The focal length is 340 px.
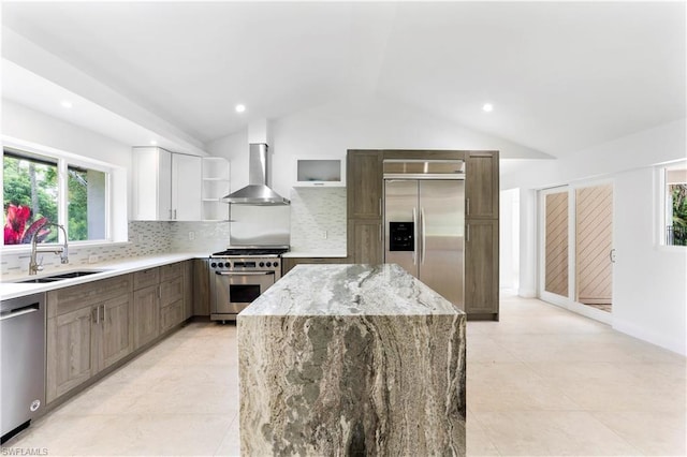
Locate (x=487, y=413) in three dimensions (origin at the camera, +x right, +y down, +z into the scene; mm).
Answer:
(970, 1244, 2279)

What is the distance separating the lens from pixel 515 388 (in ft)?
8.57

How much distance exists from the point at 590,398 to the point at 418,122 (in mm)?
3714

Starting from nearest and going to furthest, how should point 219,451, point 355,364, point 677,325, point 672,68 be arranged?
point 355,364 → point 219,451 → point 672,68 → point 677,325

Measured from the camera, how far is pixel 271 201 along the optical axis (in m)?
4.46

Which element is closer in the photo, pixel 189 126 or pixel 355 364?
pixel 355 364

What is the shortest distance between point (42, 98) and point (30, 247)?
1225 millimetres

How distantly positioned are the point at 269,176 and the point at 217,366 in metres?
2.69

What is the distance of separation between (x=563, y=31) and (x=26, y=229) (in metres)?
4.58

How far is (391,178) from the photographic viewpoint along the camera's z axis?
175 inches

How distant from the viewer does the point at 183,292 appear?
406 cm

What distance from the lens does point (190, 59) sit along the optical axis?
2.93 meters

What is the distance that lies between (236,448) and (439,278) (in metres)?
3.16

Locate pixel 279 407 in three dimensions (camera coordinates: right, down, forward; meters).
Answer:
(-0.24, 0.68, 1.28)

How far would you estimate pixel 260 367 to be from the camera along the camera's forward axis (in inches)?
50.7

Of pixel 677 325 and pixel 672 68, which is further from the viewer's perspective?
pixel 677 325

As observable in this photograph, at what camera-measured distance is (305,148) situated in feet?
16.1

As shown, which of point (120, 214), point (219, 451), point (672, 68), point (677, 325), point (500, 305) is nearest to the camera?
point (219, 451)

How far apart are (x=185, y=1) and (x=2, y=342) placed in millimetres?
2388

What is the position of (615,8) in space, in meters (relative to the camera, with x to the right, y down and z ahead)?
(1.77, -1.43, 2.20)

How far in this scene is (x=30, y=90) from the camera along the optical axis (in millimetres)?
2402

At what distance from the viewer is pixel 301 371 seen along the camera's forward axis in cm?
129
